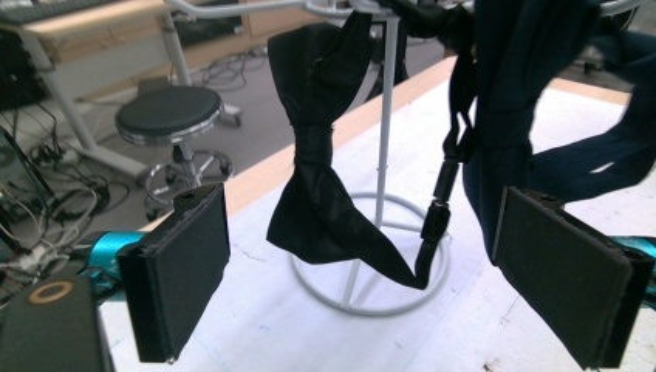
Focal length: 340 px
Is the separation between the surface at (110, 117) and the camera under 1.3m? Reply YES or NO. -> NO
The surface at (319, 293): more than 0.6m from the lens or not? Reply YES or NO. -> NO
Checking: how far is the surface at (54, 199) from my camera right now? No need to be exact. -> Around 1.3m.
